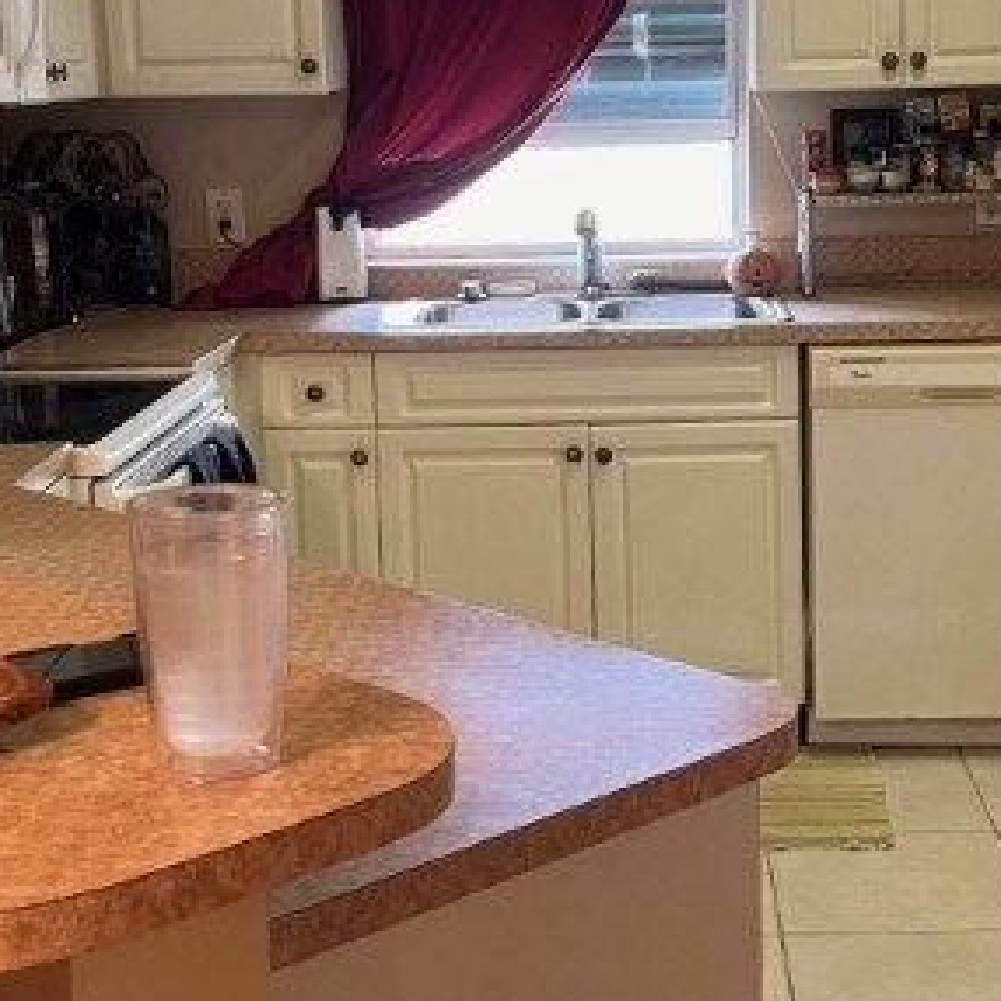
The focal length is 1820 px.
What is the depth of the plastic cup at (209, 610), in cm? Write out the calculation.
Edge pixels: (205, 486), (214, 768)
True size ≈ 14.7 cm
Size in pixels = √((214 − 205)² + (768 − 486)²) = 282 px
Depth = focal length × true size / size in pixels = 1820 × 14.7 / 282 = 94.9 cm
